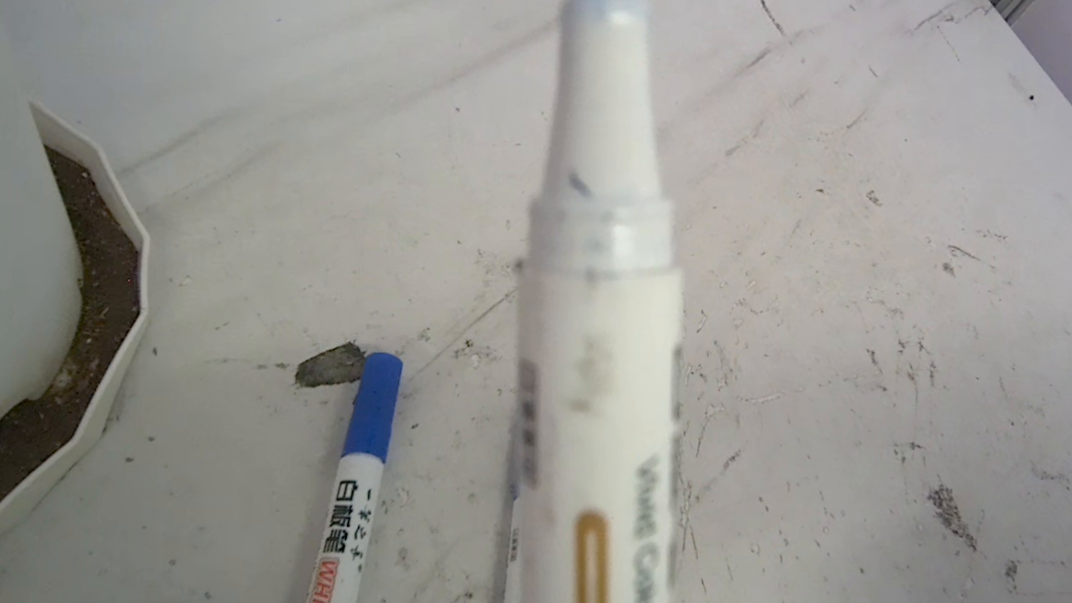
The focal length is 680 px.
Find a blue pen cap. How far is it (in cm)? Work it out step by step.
Location: (371, 426)
Opposite edges: (365, 452), (383, 353)
Size in pixels = √((383 − 365)² + (452 − 353)²) = 101 px
Actual size ≈ 3.2 cm
Distance from the camera = focal length × actual size / size in pixels = 680 × 3.2 / 101 = 21.5 cm
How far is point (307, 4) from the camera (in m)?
0.318
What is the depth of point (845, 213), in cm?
37.5
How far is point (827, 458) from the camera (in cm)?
28.7
